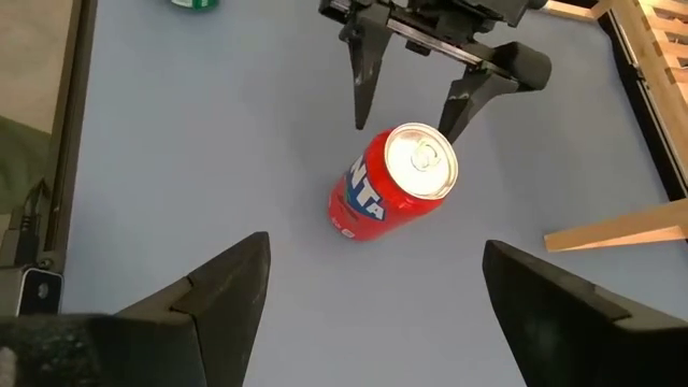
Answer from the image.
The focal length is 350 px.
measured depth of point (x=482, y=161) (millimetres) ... 414
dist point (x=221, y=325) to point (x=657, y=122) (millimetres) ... 690
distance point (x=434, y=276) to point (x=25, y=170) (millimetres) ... 357
